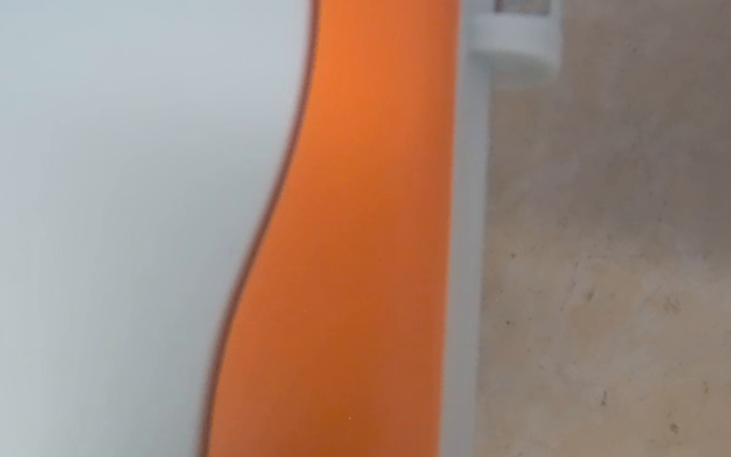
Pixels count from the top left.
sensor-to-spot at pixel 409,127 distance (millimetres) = 69
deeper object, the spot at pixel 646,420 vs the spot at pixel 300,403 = spot at pixel 646,420
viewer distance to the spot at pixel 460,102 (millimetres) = 73
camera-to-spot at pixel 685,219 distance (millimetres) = 208
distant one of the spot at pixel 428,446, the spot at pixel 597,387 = spot at pixel 597,387
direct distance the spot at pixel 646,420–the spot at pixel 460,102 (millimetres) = 170
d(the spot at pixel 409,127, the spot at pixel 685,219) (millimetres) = 166
